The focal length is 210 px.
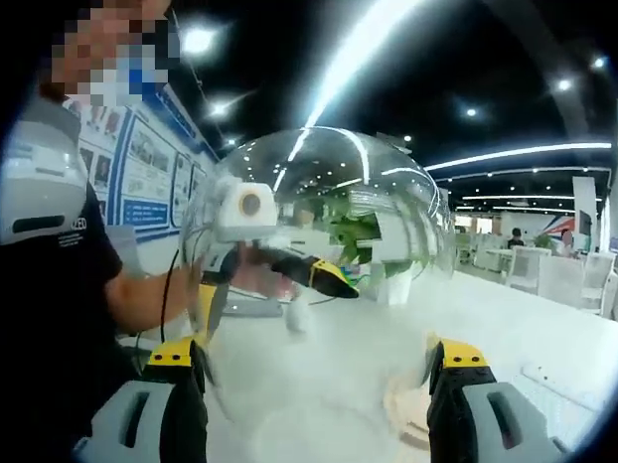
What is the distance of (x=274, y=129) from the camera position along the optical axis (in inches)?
145.11

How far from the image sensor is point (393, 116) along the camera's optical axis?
9.188 feet

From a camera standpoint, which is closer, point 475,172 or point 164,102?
point 164,102

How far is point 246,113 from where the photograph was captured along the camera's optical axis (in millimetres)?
3146

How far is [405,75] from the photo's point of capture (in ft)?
6.019

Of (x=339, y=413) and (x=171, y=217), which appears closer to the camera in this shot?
(x=339, y=413)

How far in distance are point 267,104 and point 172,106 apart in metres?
1.509

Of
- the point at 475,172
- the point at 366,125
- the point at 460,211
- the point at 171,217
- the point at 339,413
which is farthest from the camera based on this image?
the point at 460,211

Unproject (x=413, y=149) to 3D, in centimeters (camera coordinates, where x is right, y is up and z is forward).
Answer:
(209.7, 168.8, 366.1)

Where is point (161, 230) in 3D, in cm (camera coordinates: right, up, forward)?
(-186.1, 4.1, 218.4)

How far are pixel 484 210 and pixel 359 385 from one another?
6524mm

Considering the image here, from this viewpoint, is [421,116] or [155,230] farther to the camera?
[421,116]

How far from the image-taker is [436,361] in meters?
0.073

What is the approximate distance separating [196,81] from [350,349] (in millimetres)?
3384

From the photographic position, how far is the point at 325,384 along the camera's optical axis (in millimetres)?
237

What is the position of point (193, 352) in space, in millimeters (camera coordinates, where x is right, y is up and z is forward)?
(-56, -56, 76)

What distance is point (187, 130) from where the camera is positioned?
2.643 metres

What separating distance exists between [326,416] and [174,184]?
3172mm

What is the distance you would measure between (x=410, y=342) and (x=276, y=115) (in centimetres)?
369.8

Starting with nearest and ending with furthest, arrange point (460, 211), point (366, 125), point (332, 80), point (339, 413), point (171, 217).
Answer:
1. point (339, 413)
2. point (332, 80)
3. point (171, 217)
4. point (366, 125)
5. point (460, 211)

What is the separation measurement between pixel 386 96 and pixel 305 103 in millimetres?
1225

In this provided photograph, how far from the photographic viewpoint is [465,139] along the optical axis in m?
2.705

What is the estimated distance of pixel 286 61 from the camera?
1.918 m
